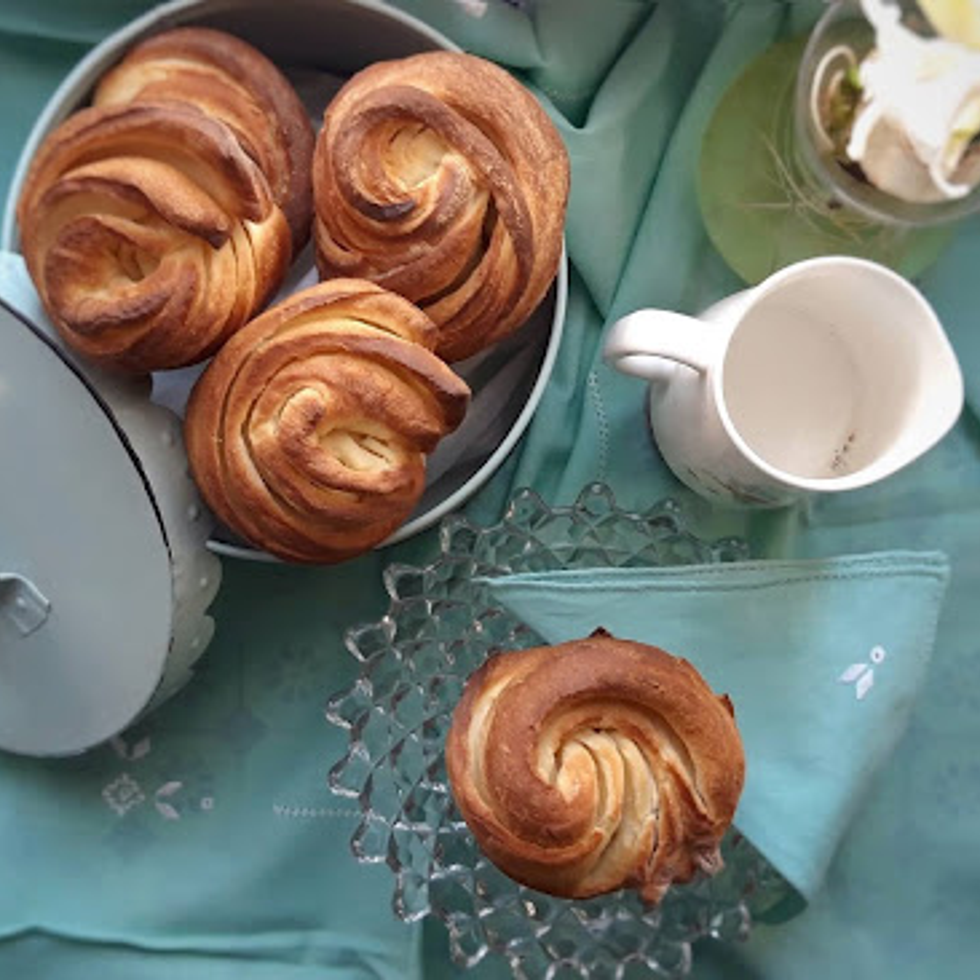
(1) I'd like the distance from the camera to the golden brown pastry at (167,202). (in cm) Leave out the unit.
Solution: 67.9
(2) What's the z-distance of the pastry on glass plate at (595,767) from the camera in cm? Leave out the unit.
Solution: 69.5
(3) What is the distance between the camera and the pitcher handle at (660,344) in cm? Leave out the unit.
Solution: 71.0
(4) What is the distance between the camera and the teal cloth napkin at (775,670) in cm? Leave out the unit.
Solution: 76.2
(5) So how far away from us is the point at (172,571) in this picture in cm? Leave out the unit.
Solution: 72.9
(6) Can you estimate how far the teal cloth napkin at (775,670) is from the point at (172,571) in cm? Leave out the unit.
Solution: 22.3
(7) So how far away from us is the point at (925,804) in this picture in cm? Leave out the unit.
Solution: 83.1
(8) please estimate depth for the point at (253,772)
(in cm) Leave out the unit.
Solution: 80.2
